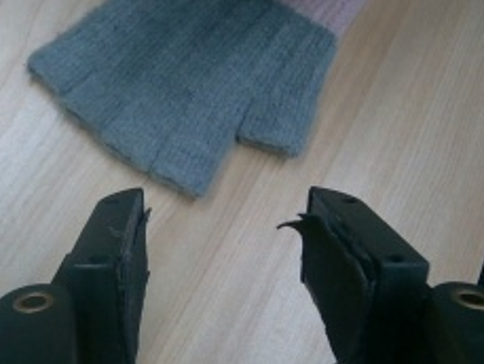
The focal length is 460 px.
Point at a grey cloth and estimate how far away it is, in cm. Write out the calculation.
Location: (184, 70)
Endpoints: (91, 14), (303, 141)
Apparent size = sqrt((303 - 91)^2 + (141 - 14)^2) = 247 px
True size ≈ 11.1 cm
Depth = focal length * true size / apparent size = 460 * 11.1 / 247 = 20.7 cm
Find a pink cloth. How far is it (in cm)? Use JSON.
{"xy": [328, 11], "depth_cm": 23.3}
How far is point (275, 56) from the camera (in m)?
0.217
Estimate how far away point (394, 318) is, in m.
0.079
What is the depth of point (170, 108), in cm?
19.9
